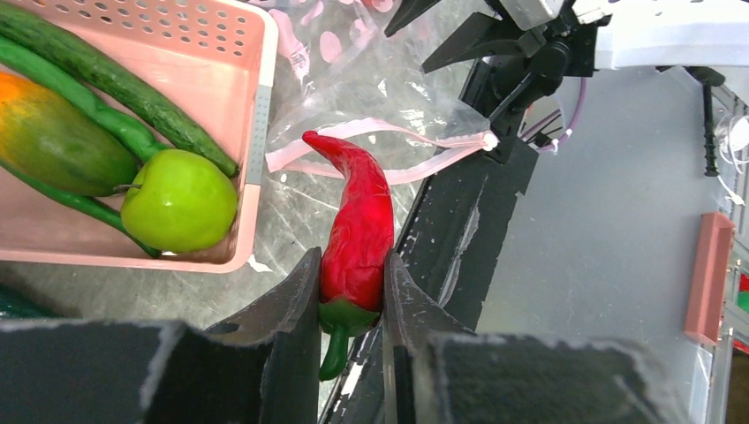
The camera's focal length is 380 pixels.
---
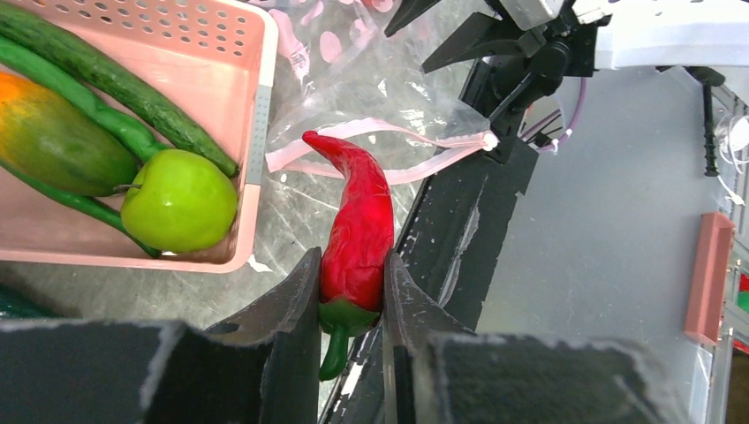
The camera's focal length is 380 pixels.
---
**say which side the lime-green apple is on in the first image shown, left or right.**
left

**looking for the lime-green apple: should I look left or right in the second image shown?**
left

